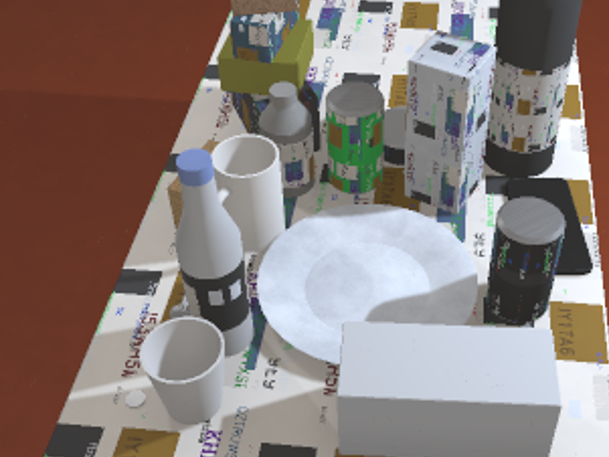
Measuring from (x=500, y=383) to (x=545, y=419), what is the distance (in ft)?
0.158

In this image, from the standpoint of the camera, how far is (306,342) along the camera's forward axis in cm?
88.3

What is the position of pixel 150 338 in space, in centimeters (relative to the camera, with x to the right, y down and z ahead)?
(-13.9, 10.0, 81.8)

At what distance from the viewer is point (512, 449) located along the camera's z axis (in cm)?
77.6

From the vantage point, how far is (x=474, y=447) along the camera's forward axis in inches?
30.68

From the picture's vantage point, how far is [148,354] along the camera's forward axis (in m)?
0.816

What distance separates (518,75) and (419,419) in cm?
41.9

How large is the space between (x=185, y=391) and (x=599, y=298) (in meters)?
0.443

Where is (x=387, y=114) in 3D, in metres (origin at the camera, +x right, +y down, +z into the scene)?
(0.105, -0.144, 1.114)

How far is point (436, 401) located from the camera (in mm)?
737

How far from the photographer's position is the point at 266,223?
3.198 ft

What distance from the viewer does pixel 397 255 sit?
978 mm

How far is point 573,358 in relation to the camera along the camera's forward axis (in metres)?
0.869

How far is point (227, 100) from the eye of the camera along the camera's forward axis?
1210 mm

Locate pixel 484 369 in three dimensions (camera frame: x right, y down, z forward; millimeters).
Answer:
(155, 121, 756)
